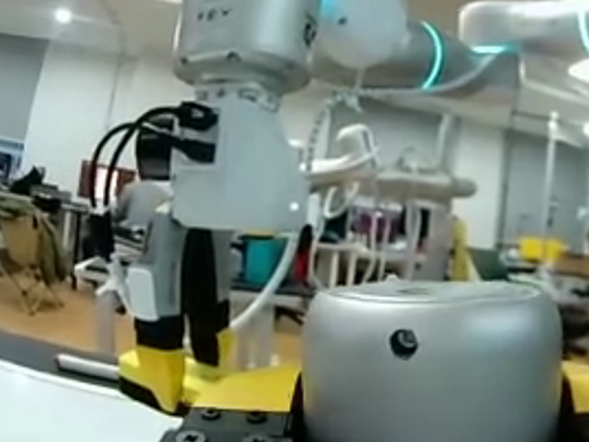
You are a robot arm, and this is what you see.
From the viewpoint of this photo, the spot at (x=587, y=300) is 1.79 m away.
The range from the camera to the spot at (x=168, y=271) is 0.28 m.
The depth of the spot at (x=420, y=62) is 0.53 m.
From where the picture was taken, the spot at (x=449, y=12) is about 3.08 m away.
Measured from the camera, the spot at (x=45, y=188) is 4.32 m away.
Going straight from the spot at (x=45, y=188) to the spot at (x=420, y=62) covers 4.71 m.
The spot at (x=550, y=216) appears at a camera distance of 4.14 m.
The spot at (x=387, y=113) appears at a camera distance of 4.64 m.
